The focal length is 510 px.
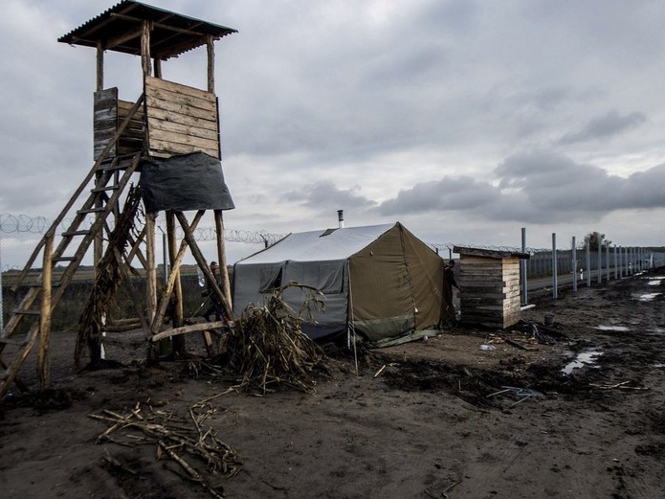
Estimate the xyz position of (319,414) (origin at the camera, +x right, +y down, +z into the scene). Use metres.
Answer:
(-0.16, 1.93, 5.96)

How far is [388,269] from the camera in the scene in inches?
449

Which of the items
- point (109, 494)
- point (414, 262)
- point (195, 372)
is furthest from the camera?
point (414, 262)

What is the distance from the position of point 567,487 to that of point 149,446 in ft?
11.5

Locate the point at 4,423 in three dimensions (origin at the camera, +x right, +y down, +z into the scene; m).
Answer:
(-3.43, 1.82, 5.11)

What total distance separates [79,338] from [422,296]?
7665 mm

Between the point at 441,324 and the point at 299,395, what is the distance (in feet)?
23.2

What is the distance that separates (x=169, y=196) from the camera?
24.7ft

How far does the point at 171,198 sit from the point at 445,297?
829cm

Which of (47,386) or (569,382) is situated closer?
(47,386)

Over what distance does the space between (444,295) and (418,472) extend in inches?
371

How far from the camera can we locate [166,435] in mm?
4714

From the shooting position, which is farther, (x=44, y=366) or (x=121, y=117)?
(x=121, y=117)

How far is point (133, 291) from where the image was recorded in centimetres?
774

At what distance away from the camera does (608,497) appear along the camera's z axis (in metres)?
3.97

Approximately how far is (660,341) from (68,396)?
1173cm

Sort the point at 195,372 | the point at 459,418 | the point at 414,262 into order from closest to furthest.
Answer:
the point at 459,418 < the point at 195,372 < the point at 414,262

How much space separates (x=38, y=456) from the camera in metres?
4.33

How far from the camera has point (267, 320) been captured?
7406mm

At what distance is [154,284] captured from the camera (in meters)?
7.52

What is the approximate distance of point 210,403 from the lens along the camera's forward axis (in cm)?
601

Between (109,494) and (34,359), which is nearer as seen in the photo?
(109,494)

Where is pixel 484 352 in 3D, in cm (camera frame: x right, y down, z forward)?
(299, 204, 1026)
